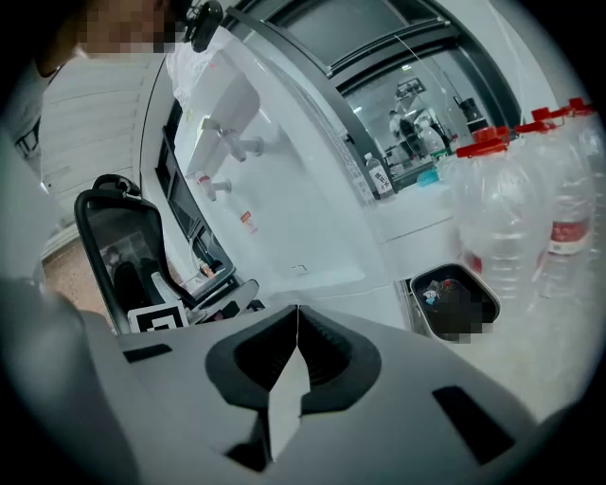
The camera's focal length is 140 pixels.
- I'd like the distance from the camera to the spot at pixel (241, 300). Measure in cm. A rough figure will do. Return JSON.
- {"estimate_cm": 20}
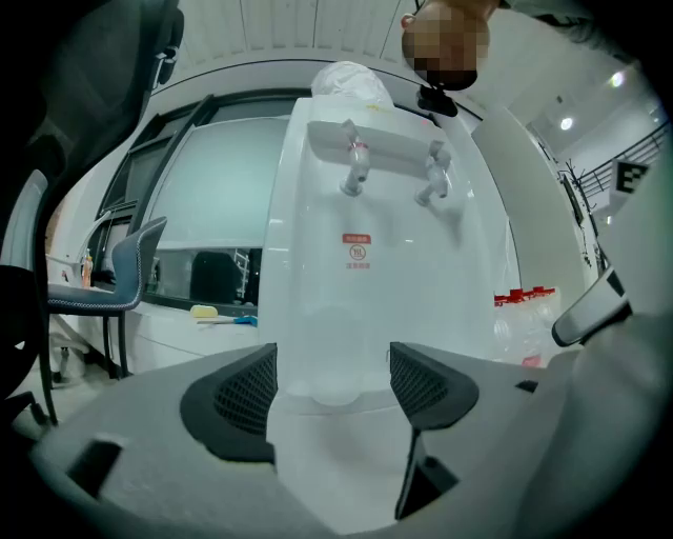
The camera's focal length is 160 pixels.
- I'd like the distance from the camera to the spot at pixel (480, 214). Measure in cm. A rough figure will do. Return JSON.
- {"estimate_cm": 19}
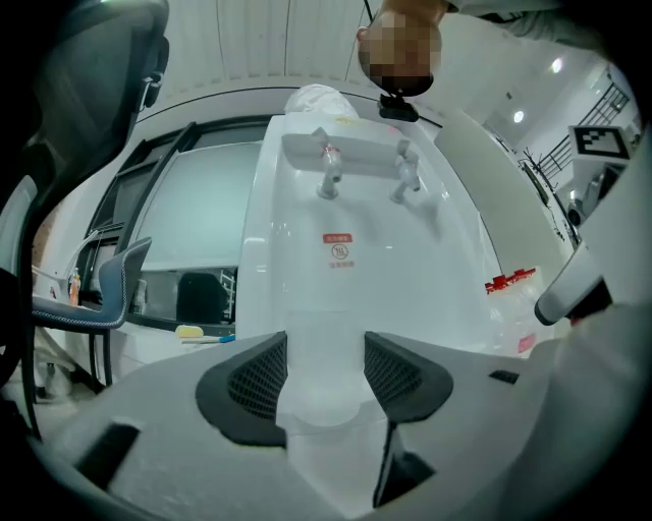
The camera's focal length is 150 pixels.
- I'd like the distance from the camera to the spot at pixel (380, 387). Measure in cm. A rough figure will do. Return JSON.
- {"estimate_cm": 7}
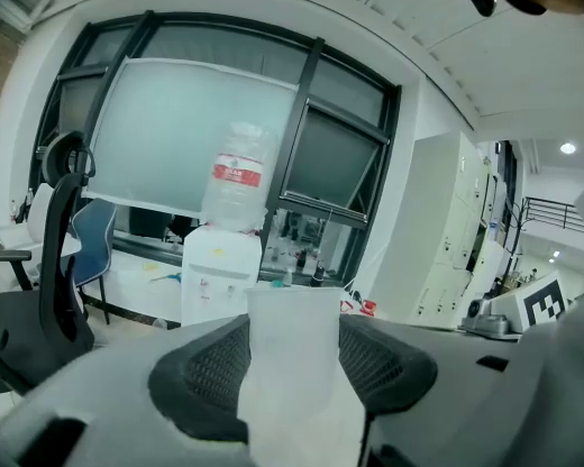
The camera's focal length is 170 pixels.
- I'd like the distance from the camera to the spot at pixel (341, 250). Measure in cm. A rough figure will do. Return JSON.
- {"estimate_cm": 178}
